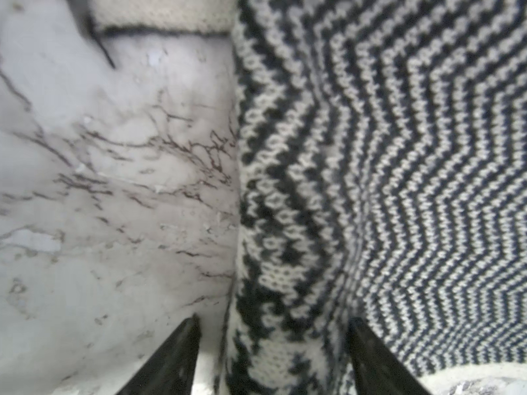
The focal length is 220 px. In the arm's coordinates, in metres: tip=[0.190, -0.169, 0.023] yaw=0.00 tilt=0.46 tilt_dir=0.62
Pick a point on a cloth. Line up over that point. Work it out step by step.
Cloth: pixel (409, 107)
Going straight down, the gripper lands at: (269, 326)
Error right in the image: about 0.048 m
Error up in the image: about 0.084 m
Image right, in the arm's axes = (cos(yaw), sin(yaw)) = (cos(0.00), sin(0.00)) = (1.000, 0.000)
Image up, in the arm's axes = (-sin(yaw), cos(yaw)) = (0.000, 1.000)
Move = error right * image right + error up * image up = 0.048 * (1.000, 0.000) + 0.084 * (0.000, 1.000) = (0.048, 0.084) m
Goal = tip + move = (0.190, -0.169) + (0.048, 0.084) = (0.238, -0.085) m
Length of the move = sqrt(0.048^2 + 0.084^2) = 0.097 m
Lined up before the move (within 0.02 m)? 0.097 >= 0.02, so no
